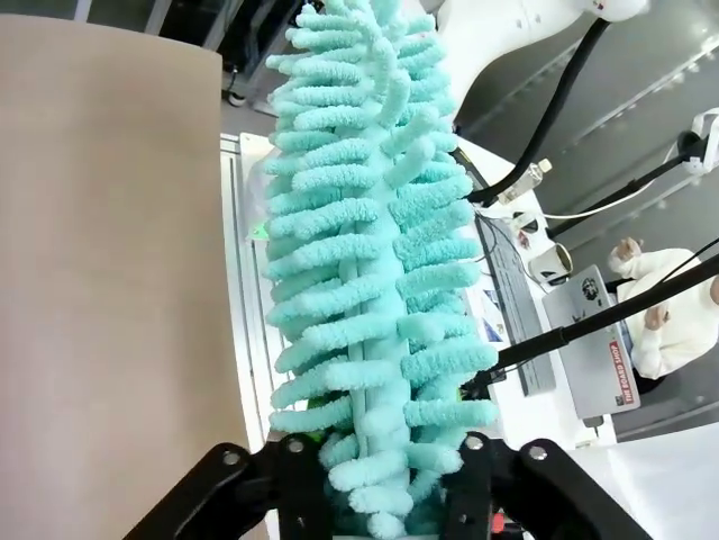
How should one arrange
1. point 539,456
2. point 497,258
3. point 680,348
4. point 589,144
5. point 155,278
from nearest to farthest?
point 539,456 → point 155,278 → point 497,258 → point 680,348 → point 589,144

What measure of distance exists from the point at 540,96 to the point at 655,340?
1.83 meters

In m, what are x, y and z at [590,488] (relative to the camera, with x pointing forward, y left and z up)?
(0.076, -0.054, -0.050)

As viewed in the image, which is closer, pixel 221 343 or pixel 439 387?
pixel 439 387

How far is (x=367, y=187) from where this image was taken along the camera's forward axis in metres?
0.11

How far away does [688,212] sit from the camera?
1704 mm

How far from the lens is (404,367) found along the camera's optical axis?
10.2cm

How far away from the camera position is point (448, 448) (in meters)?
0.09

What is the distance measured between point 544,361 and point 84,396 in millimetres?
901

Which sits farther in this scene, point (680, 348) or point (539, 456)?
point (680, 348)

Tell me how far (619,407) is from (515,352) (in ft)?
1.78

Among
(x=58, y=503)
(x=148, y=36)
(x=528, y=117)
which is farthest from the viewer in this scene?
(x=528, y=117)

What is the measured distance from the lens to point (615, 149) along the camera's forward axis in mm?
2036

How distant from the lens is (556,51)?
86.77 inches

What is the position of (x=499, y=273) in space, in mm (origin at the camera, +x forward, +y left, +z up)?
(909, -325, 5)

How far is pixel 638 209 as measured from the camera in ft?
6.38

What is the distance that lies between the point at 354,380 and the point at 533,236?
3.801 ft

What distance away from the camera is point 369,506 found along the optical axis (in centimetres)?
8.4

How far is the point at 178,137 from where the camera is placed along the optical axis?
0.51 meters

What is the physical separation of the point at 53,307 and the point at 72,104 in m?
0.29

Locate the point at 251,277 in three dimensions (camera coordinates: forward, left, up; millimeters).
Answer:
(655, 178, -2)

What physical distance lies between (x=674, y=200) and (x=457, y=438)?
244.8 cm
